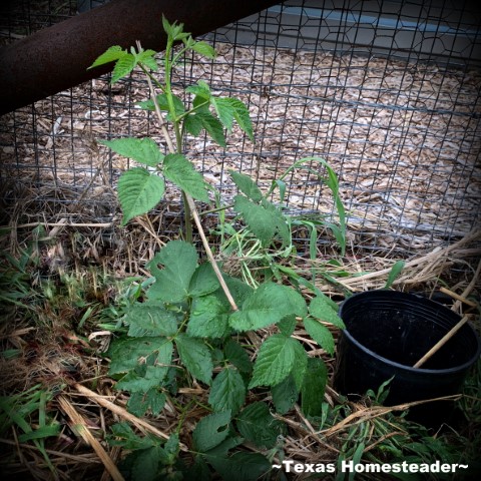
**Which has the larger distance to the camera, the wooden stake at <441, 342> or the plant stem at <189, 200>?**
The wooden stake.

**How wide is the wooden stake at <441, 342> from the gripper's point of view?**
0.9 cm.

**Tell me how far into the scene the green leaf at <267, 307> sits, measured from the camera.**
88.2 cm.

**From end to end, how long is the plant stem at <189, 200>?**
34.8 cm.

